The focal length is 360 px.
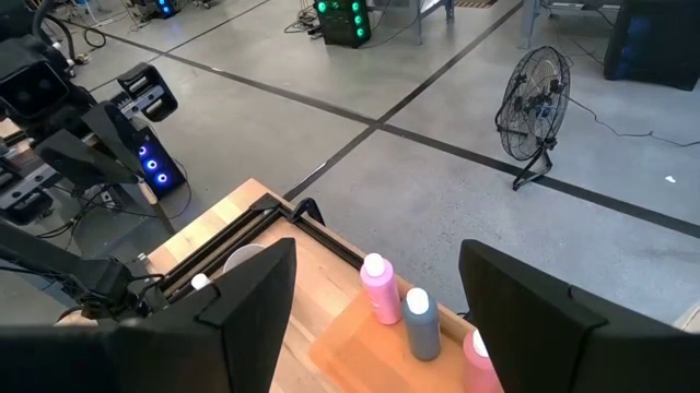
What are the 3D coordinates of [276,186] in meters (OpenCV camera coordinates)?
(-0.456, -0.048, 2.257)

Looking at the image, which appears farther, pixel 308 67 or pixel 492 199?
pixel 308 67

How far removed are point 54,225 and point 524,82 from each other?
2805mm

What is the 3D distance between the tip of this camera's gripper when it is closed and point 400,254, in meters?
1.632

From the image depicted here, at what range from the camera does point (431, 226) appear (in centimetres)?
178.5

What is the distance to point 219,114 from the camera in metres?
3.122

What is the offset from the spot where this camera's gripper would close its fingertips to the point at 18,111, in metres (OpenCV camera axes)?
(-0.285, -0.086, 0.184)

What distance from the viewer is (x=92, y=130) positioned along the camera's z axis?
0.309 meters

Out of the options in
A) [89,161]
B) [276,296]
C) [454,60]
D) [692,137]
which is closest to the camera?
[276,296]

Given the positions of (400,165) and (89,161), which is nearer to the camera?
(89,161)

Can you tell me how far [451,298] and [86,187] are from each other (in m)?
1.417

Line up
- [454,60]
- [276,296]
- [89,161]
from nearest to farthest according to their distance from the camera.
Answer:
[276,296] → [89,161] → [454,60]

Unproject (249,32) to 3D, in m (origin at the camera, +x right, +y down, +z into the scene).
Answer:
(-1.242, -2.047, 4.477)

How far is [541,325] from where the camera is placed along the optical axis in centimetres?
6.9

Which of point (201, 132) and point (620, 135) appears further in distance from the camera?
point (201, 132)

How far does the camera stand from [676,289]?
1.332m

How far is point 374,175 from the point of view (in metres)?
2.142

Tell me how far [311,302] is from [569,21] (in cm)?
340.5

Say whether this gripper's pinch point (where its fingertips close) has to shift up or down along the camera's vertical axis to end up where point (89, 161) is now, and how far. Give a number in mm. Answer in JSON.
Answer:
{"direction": "up", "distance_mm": 46}

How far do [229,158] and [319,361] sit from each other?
2.234 metres

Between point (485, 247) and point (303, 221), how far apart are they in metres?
0.729

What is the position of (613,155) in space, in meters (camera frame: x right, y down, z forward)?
(1.395, -0.201, 1.854)

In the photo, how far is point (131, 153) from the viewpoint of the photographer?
308mm

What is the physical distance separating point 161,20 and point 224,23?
1613 millimetres

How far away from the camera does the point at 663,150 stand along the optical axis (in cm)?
180.6

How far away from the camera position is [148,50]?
15.868 ft

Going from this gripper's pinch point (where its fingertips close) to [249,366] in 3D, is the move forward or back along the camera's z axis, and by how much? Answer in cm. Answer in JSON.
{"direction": "back", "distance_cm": 3.9}
